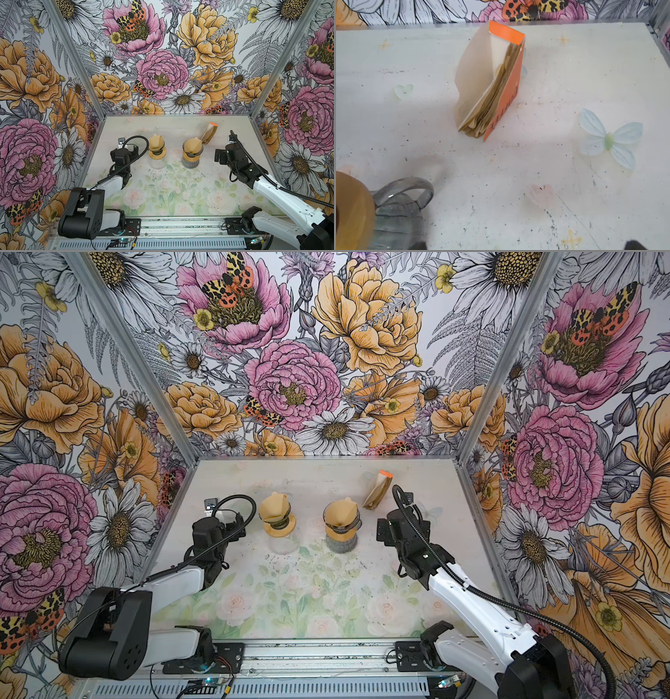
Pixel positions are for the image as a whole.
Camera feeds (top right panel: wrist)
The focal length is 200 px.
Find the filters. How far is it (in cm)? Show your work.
Location: (493, 97)
Edges: (468, 135), (506, 26)
Apparent span = √((506 - 468)² + (135 - 26)²) = 115 px
Physical span ≈ 15.9 cm
Depth = focal length · physical span / apparent span = 200 · 15.9 / 115 = 27.7 cm
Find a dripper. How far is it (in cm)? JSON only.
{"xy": [348, 214], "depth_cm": 15.8}
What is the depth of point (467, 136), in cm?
32.0
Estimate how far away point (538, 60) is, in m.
0.41
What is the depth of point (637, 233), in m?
0.26
